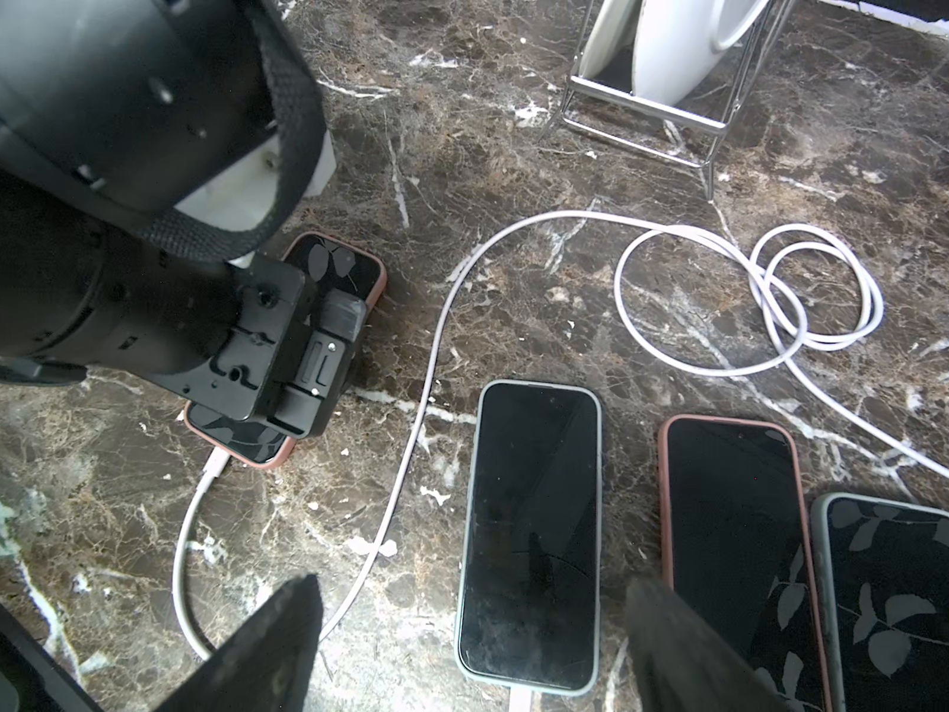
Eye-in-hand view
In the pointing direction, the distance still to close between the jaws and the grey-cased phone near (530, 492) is eleven centimetres.
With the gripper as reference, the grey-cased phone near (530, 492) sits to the right.
